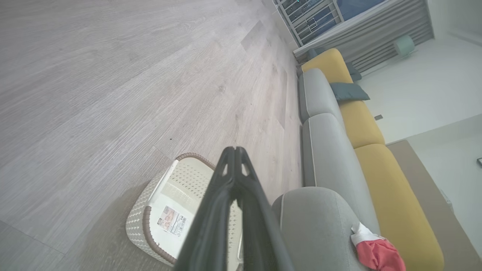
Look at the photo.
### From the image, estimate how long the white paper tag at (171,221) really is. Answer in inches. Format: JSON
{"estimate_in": 3.1}

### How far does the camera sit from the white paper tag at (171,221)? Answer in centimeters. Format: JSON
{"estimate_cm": 51.7}

